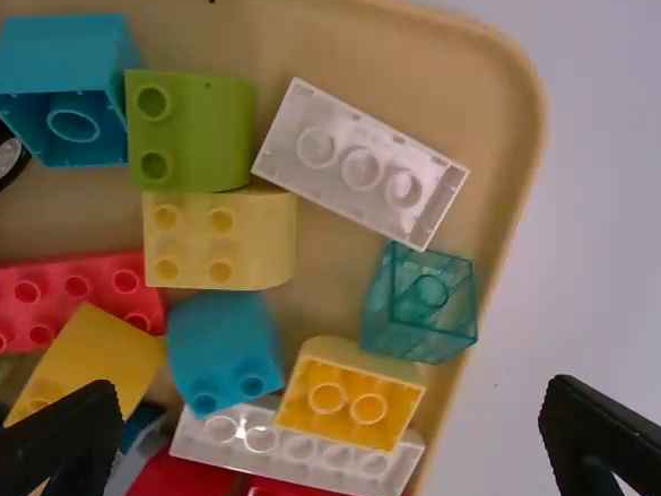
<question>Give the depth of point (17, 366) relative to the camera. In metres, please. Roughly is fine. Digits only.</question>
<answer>0.16</answer>
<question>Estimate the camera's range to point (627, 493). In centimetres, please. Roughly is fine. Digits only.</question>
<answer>22</answer>
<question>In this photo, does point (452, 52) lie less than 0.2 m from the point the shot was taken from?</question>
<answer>Yes</answer>
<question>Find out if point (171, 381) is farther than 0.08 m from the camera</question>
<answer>Yes</answer>
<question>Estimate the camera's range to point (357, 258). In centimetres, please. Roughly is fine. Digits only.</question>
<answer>17</answer>
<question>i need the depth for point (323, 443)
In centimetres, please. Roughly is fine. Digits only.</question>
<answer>18</answer>
